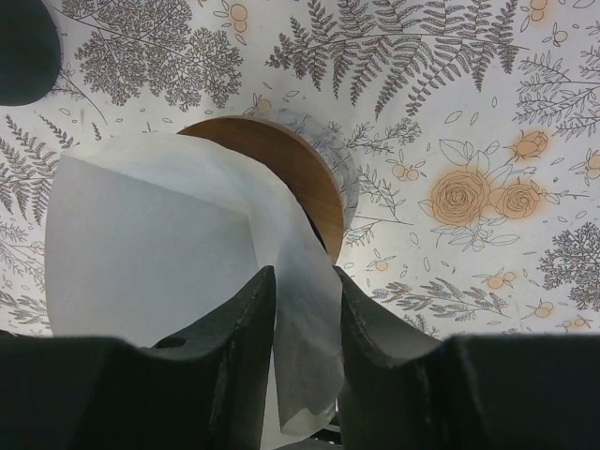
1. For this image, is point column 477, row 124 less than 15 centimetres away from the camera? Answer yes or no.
No.
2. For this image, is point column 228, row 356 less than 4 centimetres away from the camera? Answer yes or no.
No.
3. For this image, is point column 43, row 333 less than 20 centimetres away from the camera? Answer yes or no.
No.
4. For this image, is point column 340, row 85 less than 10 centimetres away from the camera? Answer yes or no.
No.
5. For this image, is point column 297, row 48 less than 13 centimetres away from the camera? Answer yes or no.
No.
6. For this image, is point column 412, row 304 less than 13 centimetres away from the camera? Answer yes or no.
No.
